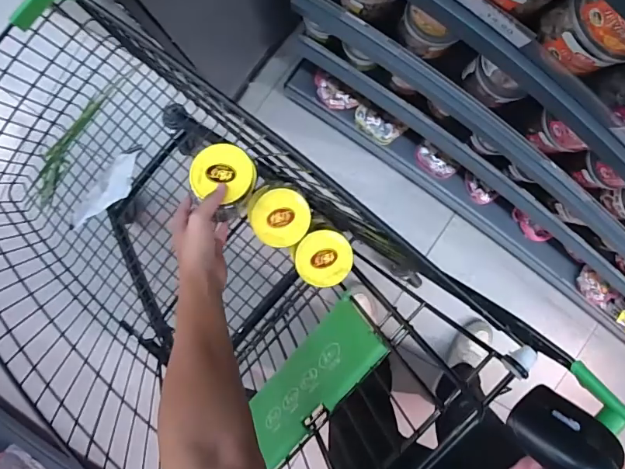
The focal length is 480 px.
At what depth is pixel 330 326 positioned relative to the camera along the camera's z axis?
692mm

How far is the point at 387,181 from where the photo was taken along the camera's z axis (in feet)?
4.315

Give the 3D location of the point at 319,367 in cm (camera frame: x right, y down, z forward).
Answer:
(0.6, 18.1, 64.0)

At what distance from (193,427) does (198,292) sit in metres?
0.184

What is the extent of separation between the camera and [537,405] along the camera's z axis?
32.8 cm

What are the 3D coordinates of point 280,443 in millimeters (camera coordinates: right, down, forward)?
(-52, 272, 593)

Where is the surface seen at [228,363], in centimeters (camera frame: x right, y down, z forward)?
(-8.3, 11.8, 44.0)

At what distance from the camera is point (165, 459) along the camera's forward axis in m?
0.336

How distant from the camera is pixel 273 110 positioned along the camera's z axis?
127.7 cm

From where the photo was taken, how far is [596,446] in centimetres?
28.6

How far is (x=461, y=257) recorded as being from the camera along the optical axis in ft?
4.214

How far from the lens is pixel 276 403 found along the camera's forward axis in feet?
2.136

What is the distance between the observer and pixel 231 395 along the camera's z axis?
1.317 feet
